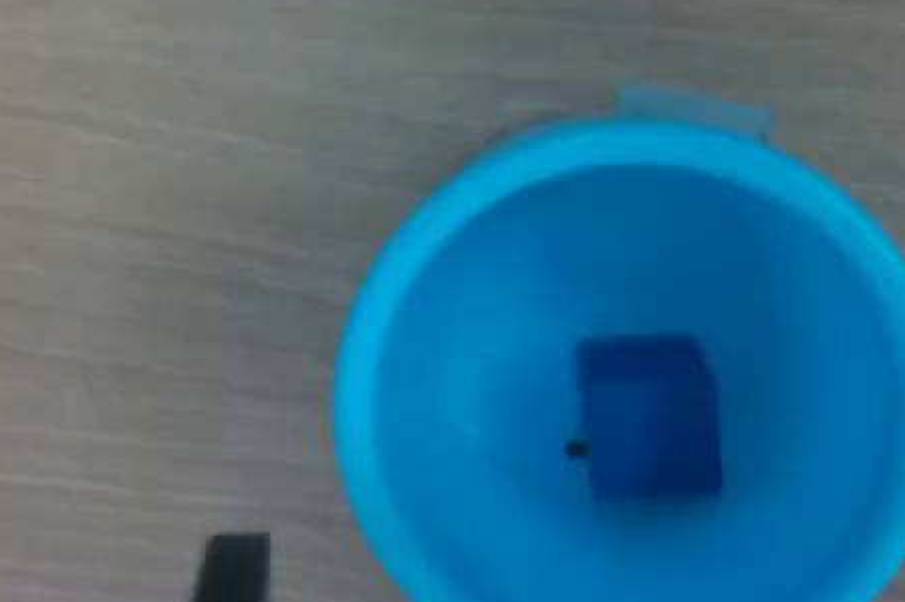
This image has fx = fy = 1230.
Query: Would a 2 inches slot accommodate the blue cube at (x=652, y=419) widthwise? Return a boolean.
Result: true
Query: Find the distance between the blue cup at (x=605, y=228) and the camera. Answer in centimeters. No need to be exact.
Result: Roughly 27 centimeters.
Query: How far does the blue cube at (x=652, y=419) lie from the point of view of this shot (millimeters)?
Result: Looks like 248 millimeters.
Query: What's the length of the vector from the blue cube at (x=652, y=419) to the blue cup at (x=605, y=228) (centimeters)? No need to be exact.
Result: I get 4 centimeters.
